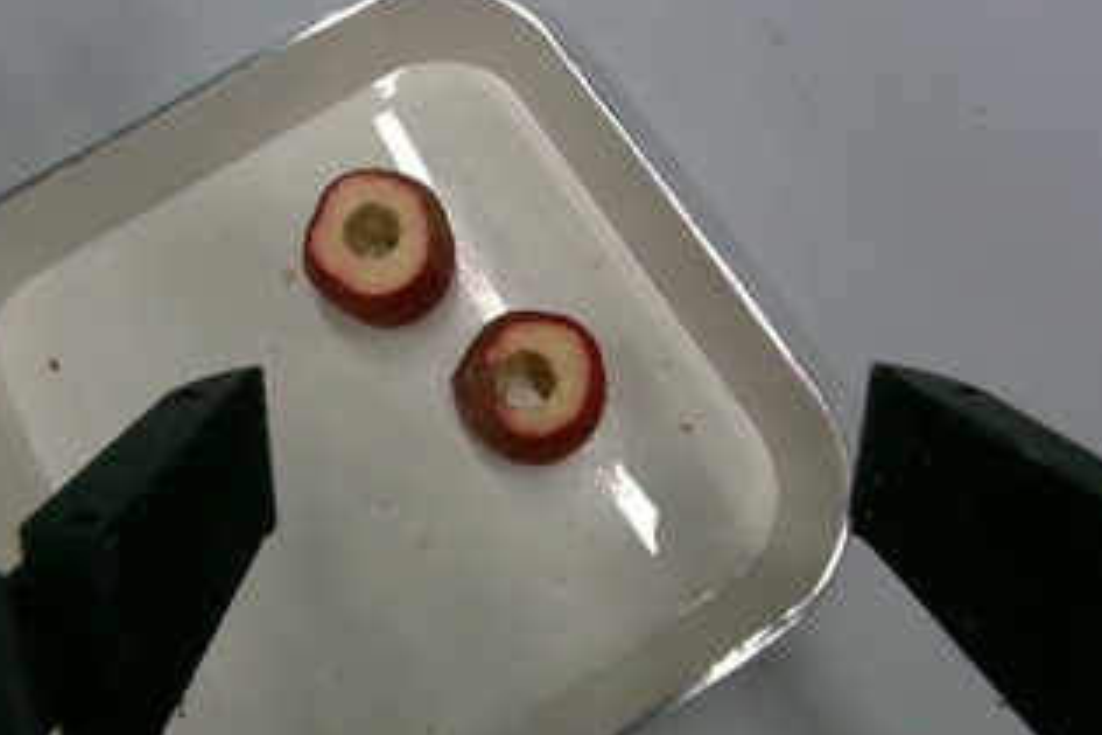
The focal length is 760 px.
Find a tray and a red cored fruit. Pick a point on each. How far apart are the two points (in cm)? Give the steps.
Tray: pixel (488, 607), depth ≈ 14.7 cm
Red cored fruit: pixel (379, 243), depth ≈ 15.3 cm
Gap in the image plane ≈ 7.5 cm
Depth gap = 15.3 − 14.7 = 0.6 cm
Total distance = √(gap in the image plane² + depth gap²) = √(7.5² + 0.6²) = 7.5 cm
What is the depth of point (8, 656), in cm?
5.3
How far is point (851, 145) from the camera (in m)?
0.17
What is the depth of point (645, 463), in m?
0.15
